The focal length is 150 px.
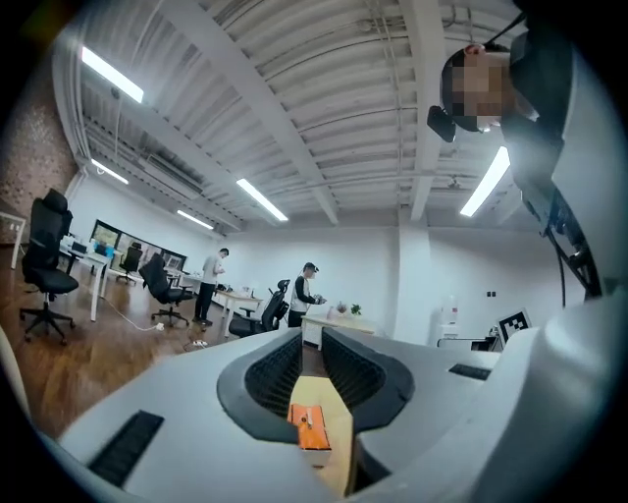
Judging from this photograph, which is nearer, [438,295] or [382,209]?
[438,295]

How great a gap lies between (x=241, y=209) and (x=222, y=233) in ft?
5.783

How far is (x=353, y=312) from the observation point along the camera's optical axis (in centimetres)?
247.7

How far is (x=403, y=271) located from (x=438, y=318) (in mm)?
1043

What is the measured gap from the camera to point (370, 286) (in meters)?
2.646

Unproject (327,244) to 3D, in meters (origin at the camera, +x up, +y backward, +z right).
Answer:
(0.120, -3.281, 0.292)

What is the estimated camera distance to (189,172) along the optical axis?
2.531m

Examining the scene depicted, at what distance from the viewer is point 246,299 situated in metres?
2.599

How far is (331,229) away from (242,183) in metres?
2.067

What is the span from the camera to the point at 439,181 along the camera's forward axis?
6.019 ft

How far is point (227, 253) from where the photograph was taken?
9.866ft

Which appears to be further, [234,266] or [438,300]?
[234,266]

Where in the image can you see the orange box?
(311, 429)

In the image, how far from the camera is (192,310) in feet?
9.357

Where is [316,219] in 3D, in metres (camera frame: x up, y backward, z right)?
(0.725, -3.554, 0.058)

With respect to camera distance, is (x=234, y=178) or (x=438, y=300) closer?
(x=438, y=300)

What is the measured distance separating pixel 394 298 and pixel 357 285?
28.50 inches

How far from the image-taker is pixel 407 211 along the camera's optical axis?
259.1 cm
